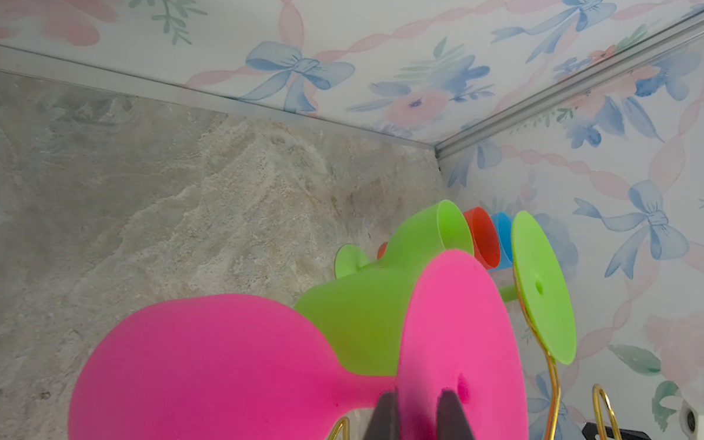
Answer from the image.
Query: Point <623, 114> vs point <84, 3>: how much deeper into the scene is the first?
Result: 34.7 cm
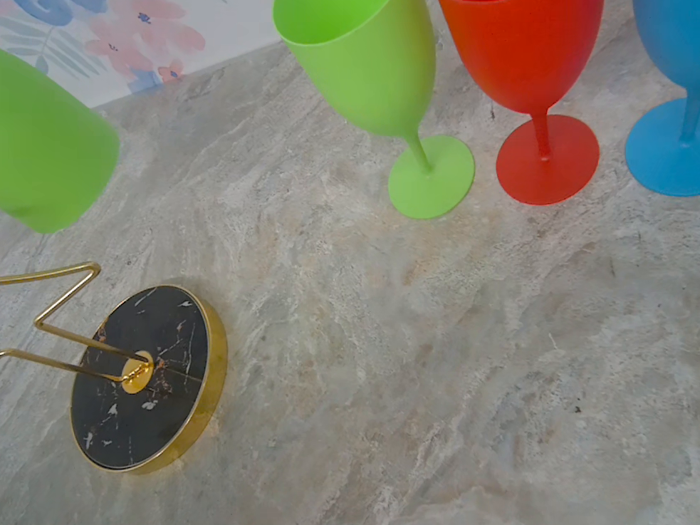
Query: Point <397, 216> vs point <404, 28>: how much deeper into the scene is the first?
Result: 14.0 cm
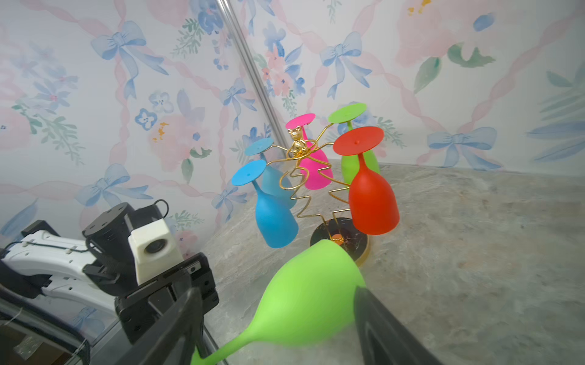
Query: Point <448, 148> vs the bowl located at <310, 291>: how much deeper into the scene is the first?
Result: 40.1 cm
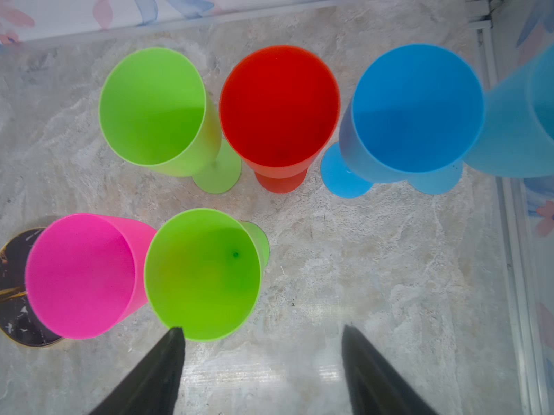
Query: Point <4, 121> vs point <206, 156>: how much deeper into the scene is the first?
Result: 14.4 cm
